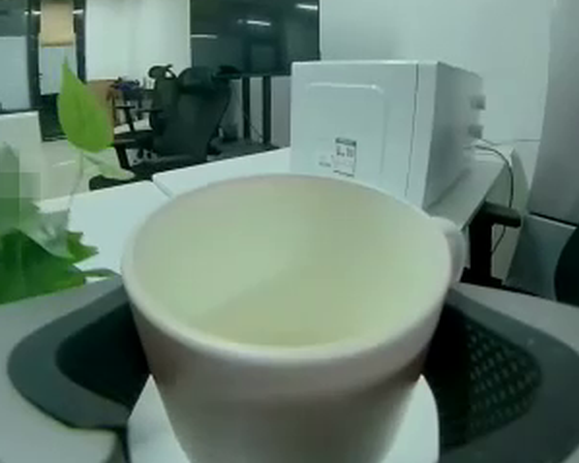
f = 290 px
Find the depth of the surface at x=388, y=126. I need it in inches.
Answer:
16.9 in
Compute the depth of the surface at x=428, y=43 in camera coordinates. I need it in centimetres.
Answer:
107.1 cm
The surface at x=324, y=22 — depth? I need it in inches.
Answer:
55.4 in
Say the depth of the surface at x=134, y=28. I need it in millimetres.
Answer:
3591 mm
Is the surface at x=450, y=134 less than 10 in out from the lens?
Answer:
no
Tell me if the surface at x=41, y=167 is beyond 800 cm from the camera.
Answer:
no
